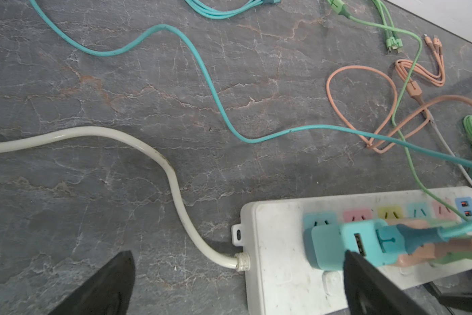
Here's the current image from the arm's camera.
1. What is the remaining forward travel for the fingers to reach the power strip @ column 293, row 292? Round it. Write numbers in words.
four centimetres
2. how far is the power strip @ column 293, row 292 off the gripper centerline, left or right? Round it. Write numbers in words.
four centimetres right
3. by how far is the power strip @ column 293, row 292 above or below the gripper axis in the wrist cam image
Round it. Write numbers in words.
eight centimetres down
